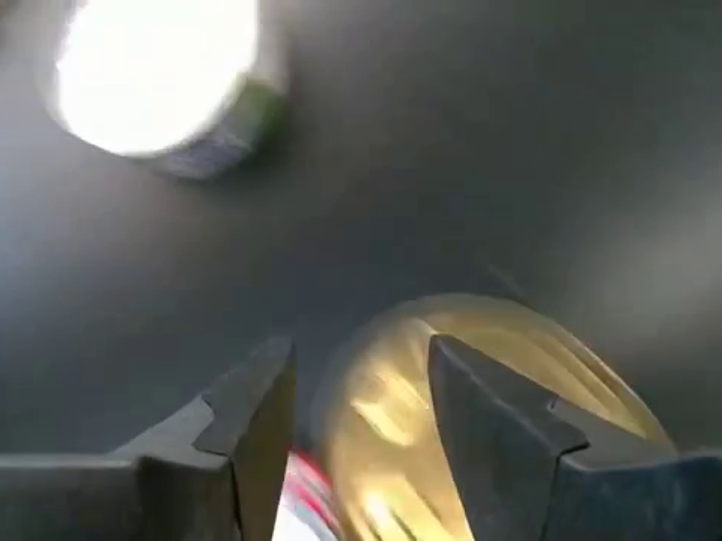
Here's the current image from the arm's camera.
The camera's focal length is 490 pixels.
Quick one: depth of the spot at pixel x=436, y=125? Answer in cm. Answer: 17.8
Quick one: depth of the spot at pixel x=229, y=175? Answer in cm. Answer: 19.6
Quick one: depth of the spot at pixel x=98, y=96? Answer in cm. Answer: 17.3
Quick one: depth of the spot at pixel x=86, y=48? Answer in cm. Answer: 17.8
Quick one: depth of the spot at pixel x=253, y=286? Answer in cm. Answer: 18.7
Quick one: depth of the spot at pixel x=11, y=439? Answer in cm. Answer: 20.7
